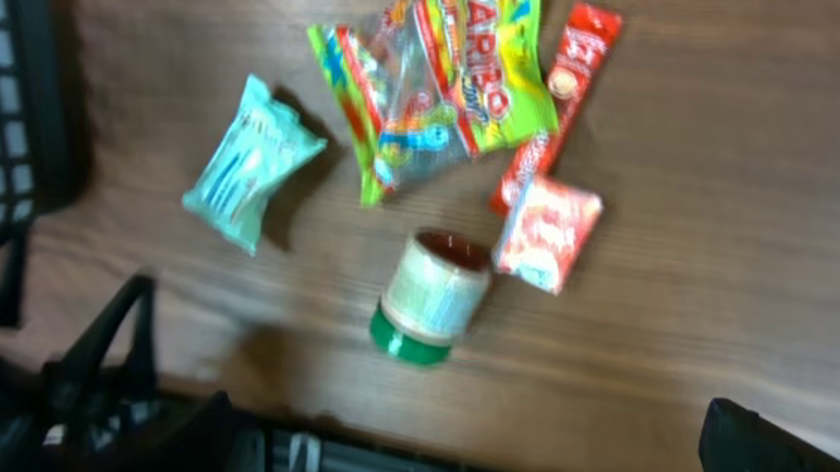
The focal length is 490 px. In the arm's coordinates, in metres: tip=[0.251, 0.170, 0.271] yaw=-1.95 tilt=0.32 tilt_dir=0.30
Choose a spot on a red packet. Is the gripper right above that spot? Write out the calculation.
Red packet: pixel (556, 212)
Going straight down, the gripper lands at: (542, 226)
Gap right in the picture ~ 0.008 m
Gap up in the picture ~ 0.010 m
Picture right, in the arm's axes = (cos(yaw), sin(yaw)) = (cos(-1.95), sin(-1.95)) = (-0.370, -0.929)
Picture up, in the arm's axes = (-sin(yaw), cos(yaw)) = (0.929, -0.370)
Move = gap right * picture right + gap up * picture up = 0.008 * (-0.370, -0.929) + 0.010 * (0.929, -0.370) = (0.006, -0.011) m
Goal = tip + move = (0.251, 0.170) + (0.006, -0.011) = (0.257, 0.159) m
Distance to move = sqrt(0.006**2 + (-0.011)**2) = 0.013 m
Lined up (within 0.02 m)? 0.013 < 0.02, so yes
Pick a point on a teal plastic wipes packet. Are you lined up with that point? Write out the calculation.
Teal plastic wipes packet: pixel (267, 147)
Going straight down, the gripper lands at: (542, 226)
Gap right in the picture ~ -0.211 m
Gap up in the picture ~ 0.054 m
Picture right, in the arm's axes = (cos(yaw), sin(yaw)) = (cos(-1.95), sin(-1.95)) = (-0.370, -0.929)
Picture up, in the arm's axes = (-sin(yaw), cos(yaw)) = (0.929, -0.370)
Move = gap right * picture right + gap up * picture up = -0.211 * (-0.370, -0.929) + 0.054 * (0.929, -0.370) = (0.128, 0.176) m
Goal = tip + move = (0.251, 0.170) + (0.128, 0.176) = (0.379, 0.346) m
Distance to move = sqrt(0.128**2 + 0.176**2) = 0.218 m
Lined up (within 0.02 m)? 0.218 >= 0.02, so no
